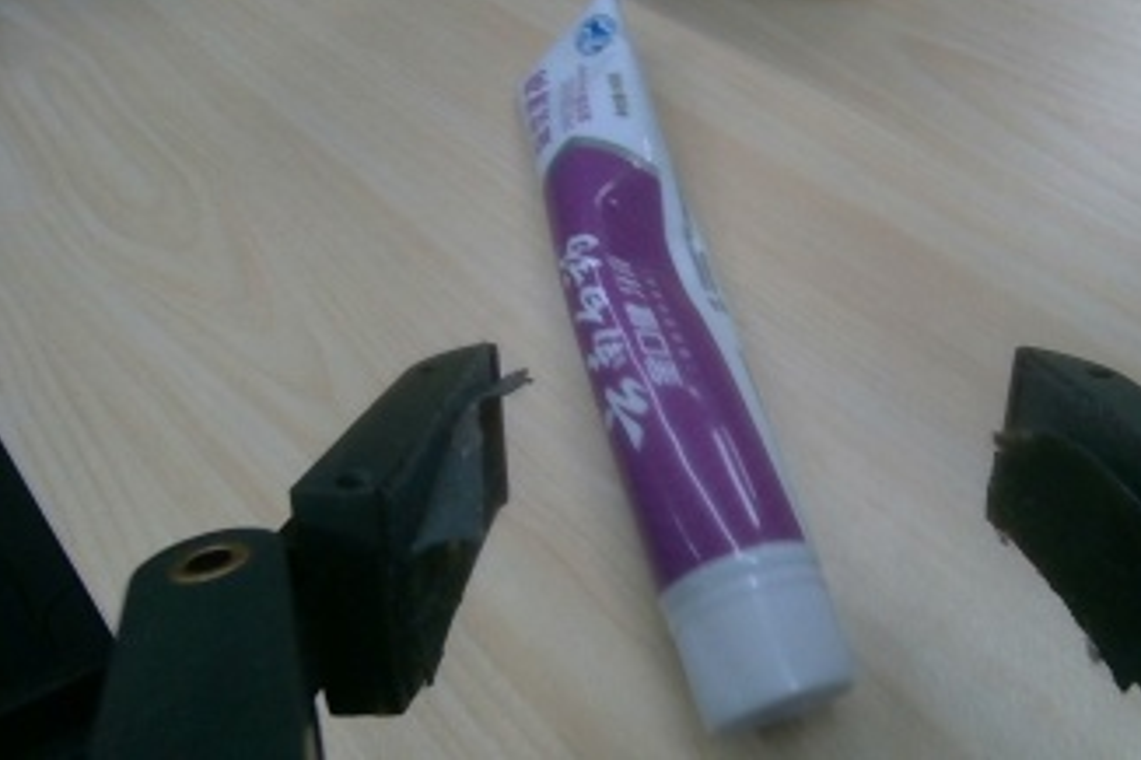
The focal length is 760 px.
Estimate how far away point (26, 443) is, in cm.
18.7
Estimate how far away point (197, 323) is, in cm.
20.2
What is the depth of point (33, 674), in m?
0.153
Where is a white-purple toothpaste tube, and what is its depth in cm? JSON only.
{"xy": [747, 604], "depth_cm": 12.2}
